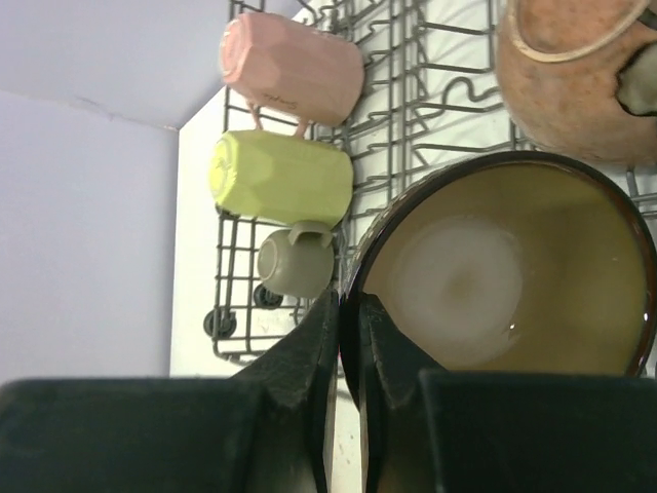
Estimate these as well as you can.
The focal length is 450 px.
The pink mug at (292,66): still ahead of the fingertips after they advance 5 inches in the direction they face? yes
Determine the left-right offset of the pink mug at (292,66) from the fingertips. From here, 5.1 centimeters to the left.
